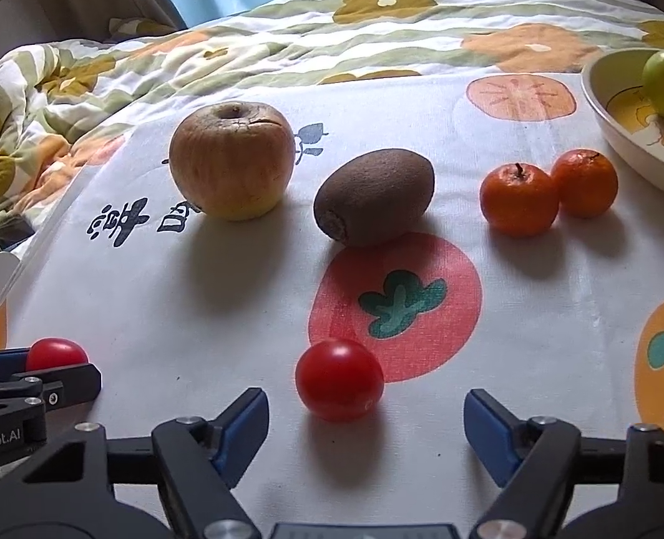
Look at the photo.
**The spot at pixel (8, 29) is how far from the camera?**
112.7 centimetres

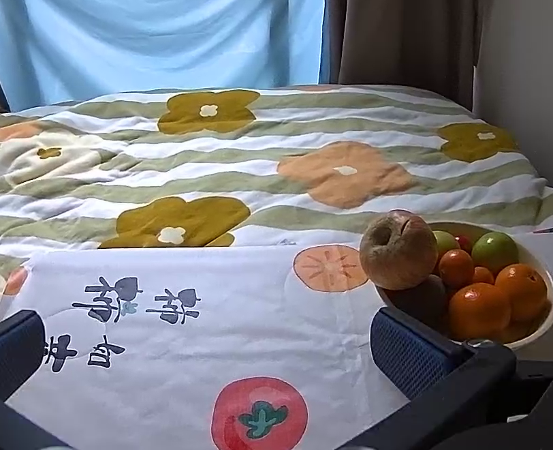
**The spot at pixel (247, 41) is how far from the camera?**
172.9 centimetres

